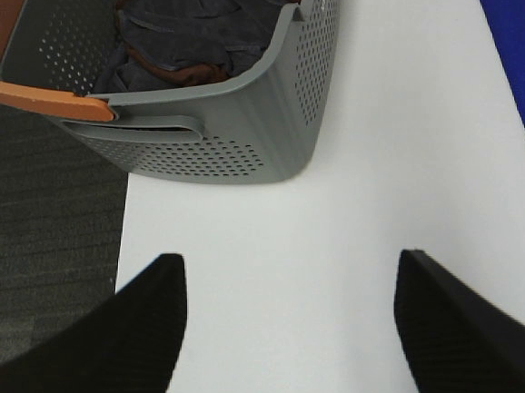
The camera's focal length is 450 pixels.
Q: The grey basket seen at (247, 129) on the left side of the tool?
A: Yes
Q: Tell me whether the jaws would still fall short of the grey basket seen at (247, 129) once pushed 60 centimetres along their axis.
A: No
